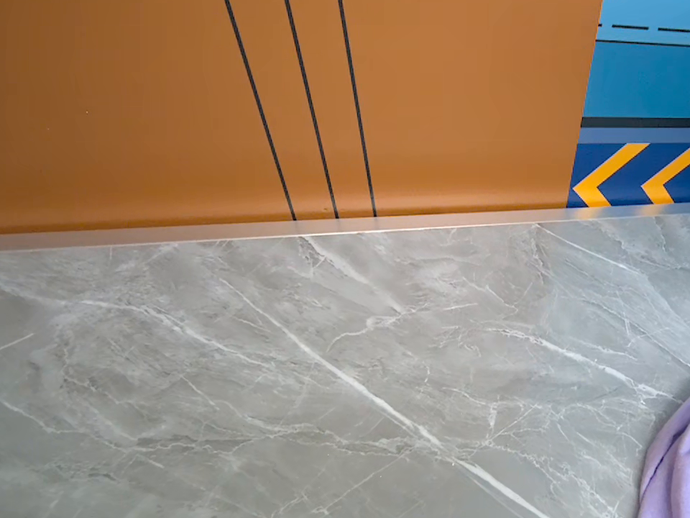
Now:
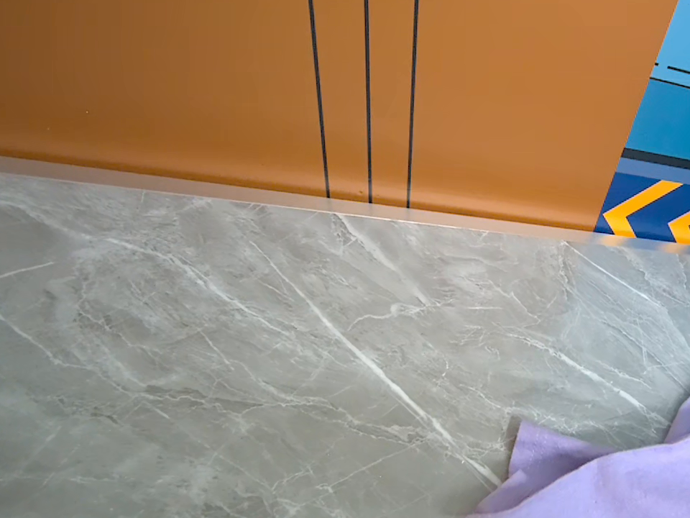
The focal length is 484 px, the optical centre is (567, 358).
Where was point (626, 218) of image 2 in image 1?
[597, 188]
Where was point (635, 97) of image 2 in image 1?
[583, 63]
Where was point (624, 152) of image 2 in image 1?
[584, 122]
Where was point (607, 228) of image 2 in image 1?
[580, 201]
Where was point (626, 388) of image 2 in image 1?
[611, 363]
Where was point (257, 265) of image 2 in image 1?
[230, 302]
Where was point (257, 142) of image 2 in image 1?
[213, 177]
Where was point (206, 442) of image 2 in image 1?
[201, 484]
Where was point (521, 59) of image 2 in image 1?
[459, 46]
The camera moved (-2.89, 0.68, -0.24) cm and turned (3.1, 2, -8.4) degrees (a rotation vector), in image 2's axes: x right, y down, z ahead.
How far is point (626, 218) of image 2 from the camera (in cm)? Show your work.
Match in image 1: (597, 188)
Lens distortion: small, but non-square pixels can throw off triangulation
Depth ≈ 55.1 cm
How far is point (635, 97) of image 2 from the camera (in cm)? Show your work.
Match in image 1: (583, 63)
Lens distortion: small, but non-square pixels can throw off triangulation
Depth ≈ 44.7 cm
